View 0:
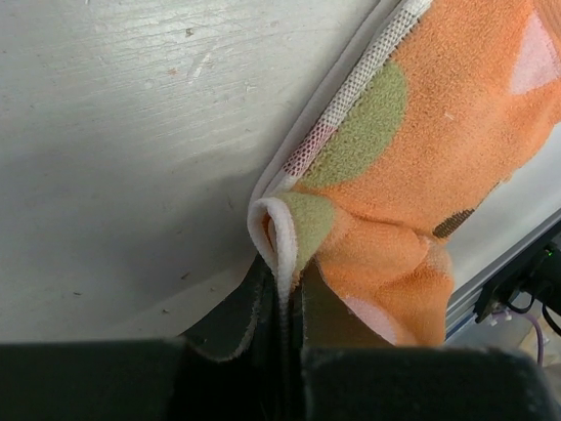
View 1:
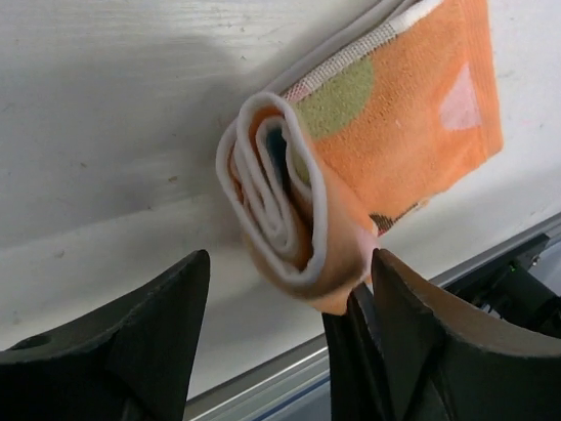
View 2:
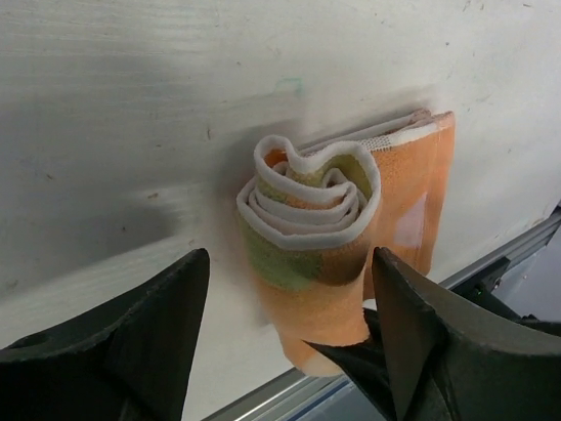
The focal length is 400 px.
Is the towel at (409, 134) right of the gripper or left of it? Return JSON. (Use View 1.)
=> {"value": "right"}
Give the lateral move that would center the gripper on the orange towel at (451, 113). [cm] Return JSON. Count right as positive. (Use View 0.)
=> {"right_cm": 6.0}
